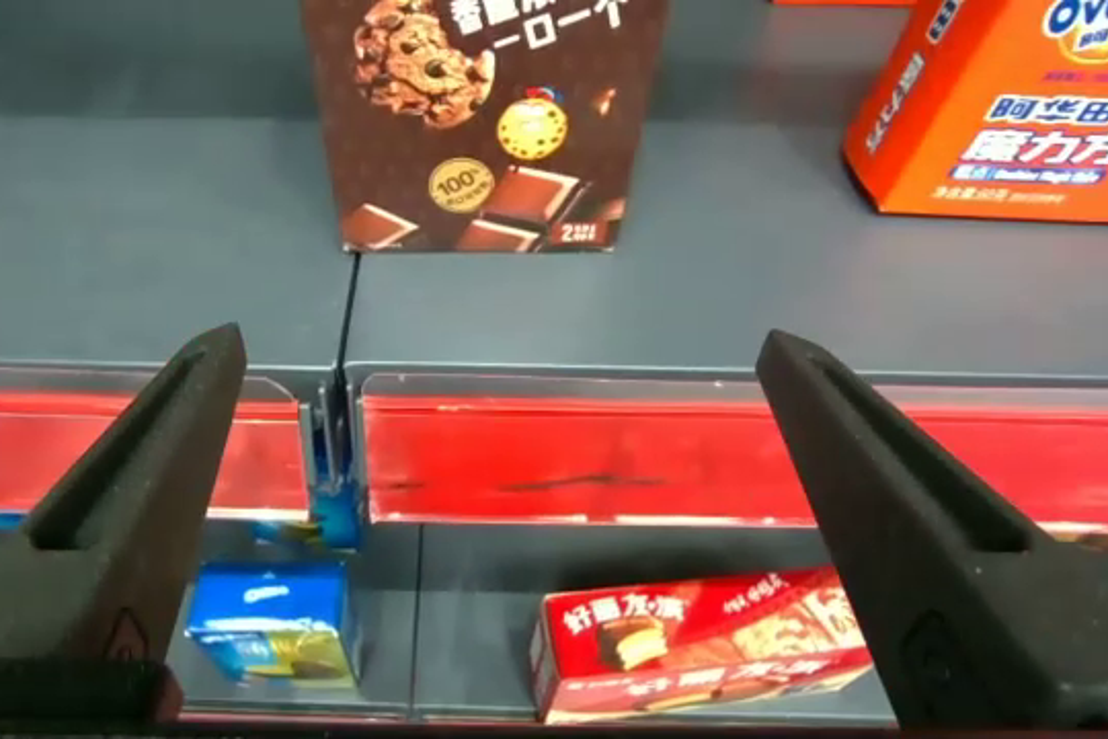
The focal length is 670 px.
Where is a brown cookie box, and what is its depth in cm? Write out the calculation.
Location: (472, 124)
Edges: (323, 126), (641, 126)
Apparent size = 641 − 323 = 318 px
True size ≈ 8.9 cm
Distance from the camera = focal length × true size ÷ apparent size = 670 × 8.9 ÷ 318 = 18.8 cm
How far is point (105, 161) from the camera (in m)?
0.262
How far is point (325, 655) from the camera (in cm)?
46.0
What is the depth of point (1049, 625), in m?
0.067
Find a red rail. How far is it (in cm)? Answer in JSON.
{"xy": [626, 456], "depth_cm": 19.4}
